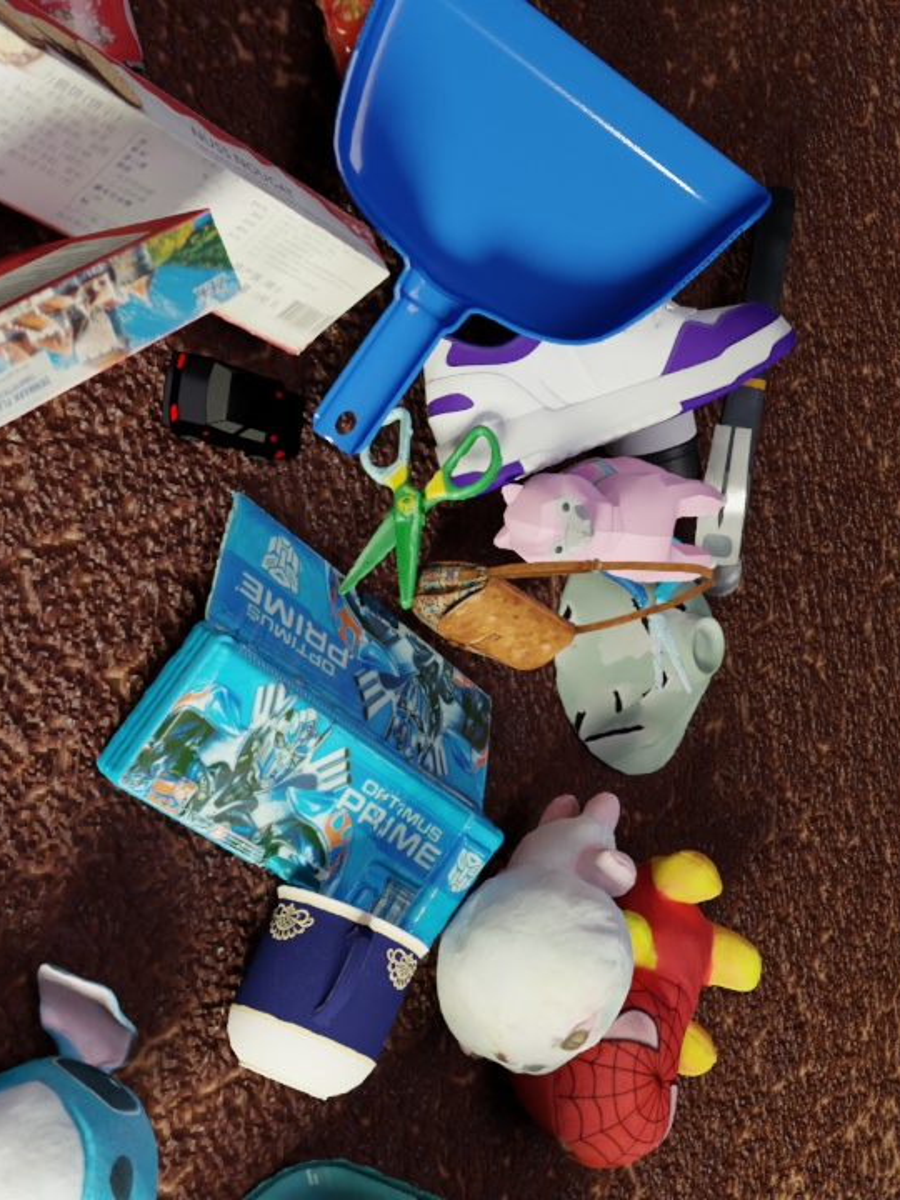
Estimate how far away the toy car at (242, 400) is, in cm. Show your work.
Edges: (165, 388), (302, 426)
Physical size across the line of sight ≈ 7.3 cm
Size in pixels = √((302 - 165)² + (426 - 388)²) = 142 px
Focal length ≈ 1530 px
Distance from the camera = focal length · physical size / size in pixels = 1530 · 7.3 / 142 = 78.7 cm
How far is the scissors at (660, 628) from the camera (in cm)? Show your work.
Edges: (624, 574), (624, 698)
Physical size across the line of sight ≈ 8.1 cm
Size in pixels = 698 - 574 = 124 px
Distance from the camera = focal length · physical size / size in pixels = 1530 · 8.1 / 124 = 99.9 cm
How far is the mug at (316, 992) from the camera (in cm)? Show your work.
Edges: (359, 908), (285, 1086)
Physical size across the line of sight ≈ 9.9 cm
Size in pixels = √((359 - 285)² + (1086 - 908)²) = 193 px
Distance from the camera = focal length · physical size / size in pixels = 1530 · 9.9 / 193 = 78.5 cm
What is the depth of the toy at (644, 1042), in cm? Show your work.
Edges: (716, 866), (556, 1140)
Physical size across the line of sight ≈ 20.8 cm
Size in pixels = √((716 - 556)² + (1140 - 866)²) = 317 px
Distance from the camera = focal length · physical size / size in pixels = 1530 · 20.8 / 317 = 100.4 cm
